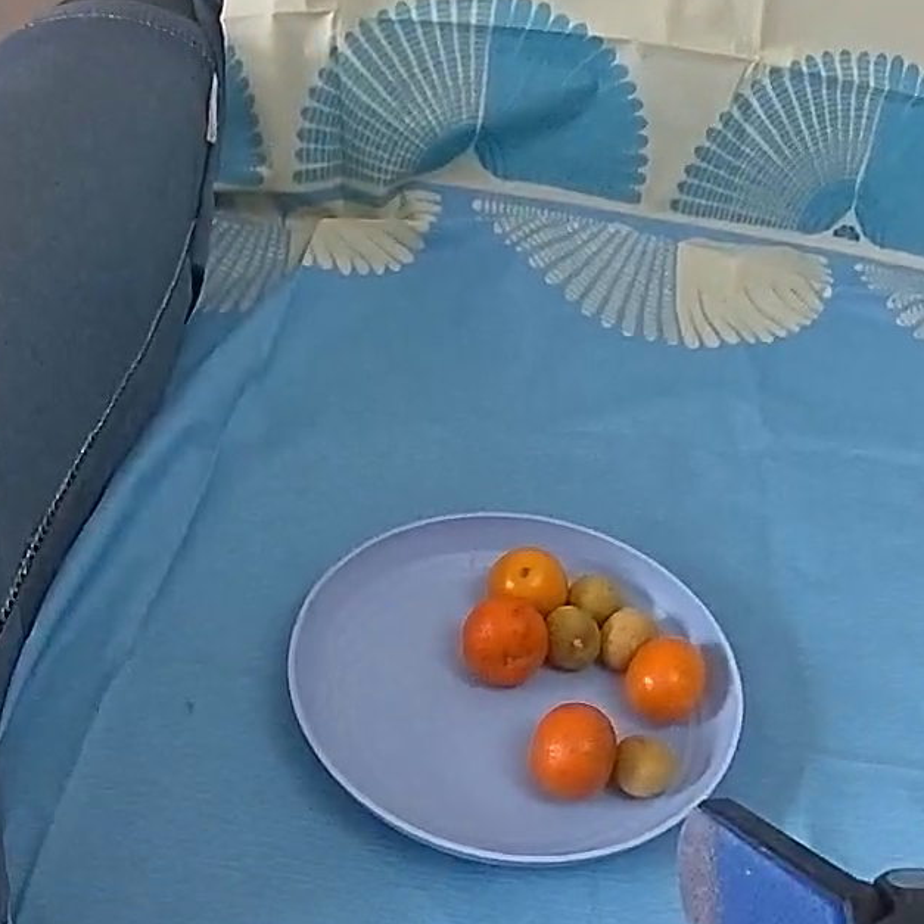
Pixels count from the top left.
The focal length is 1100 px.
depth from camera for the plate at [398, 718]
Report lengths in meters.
0.462
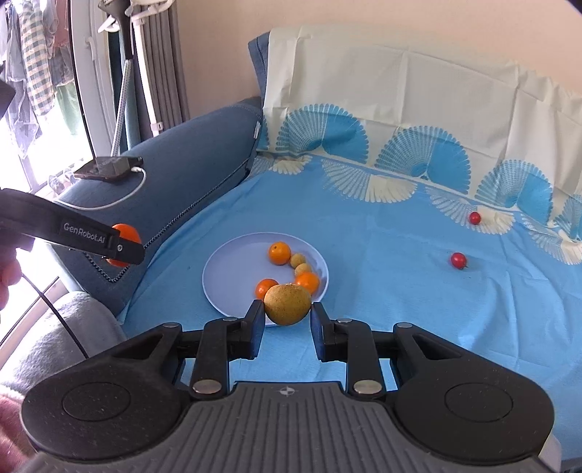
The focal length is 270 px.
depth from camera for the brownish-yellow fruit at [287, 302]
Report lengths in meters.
0.125
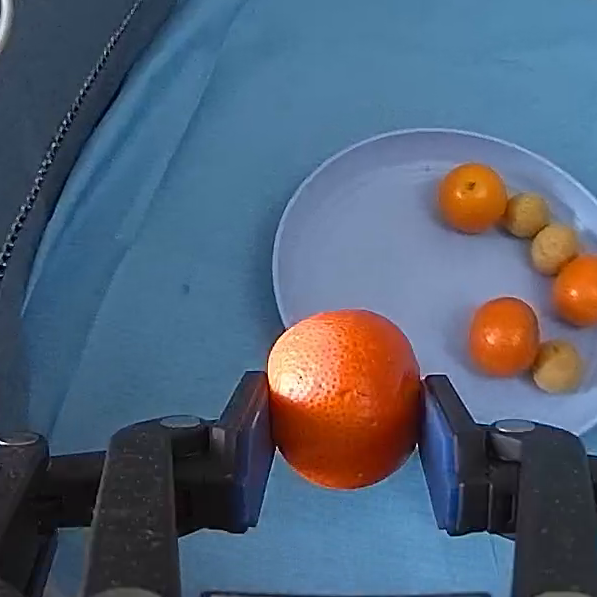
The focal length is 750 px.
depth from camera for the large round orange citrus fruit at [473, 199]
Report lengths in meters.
0.392
